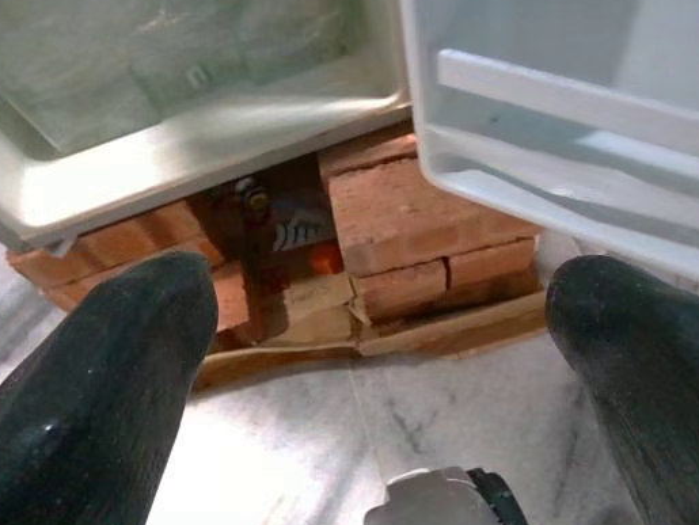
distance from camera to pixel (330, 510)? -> Pixel (330, 510) sits about 61.4 centimetres away.
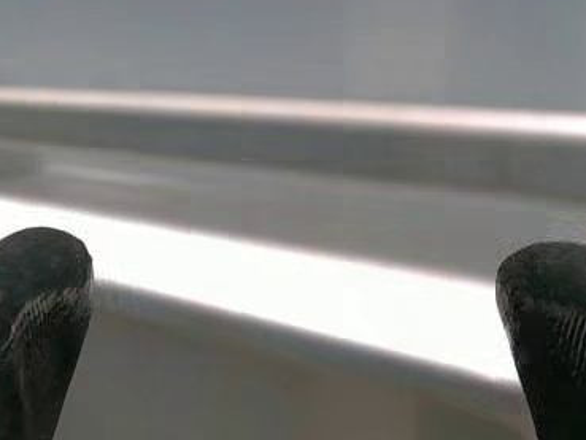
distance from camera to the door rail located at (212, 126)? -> The door rail located at (212, 126) sits about 14.8 centimetres away.
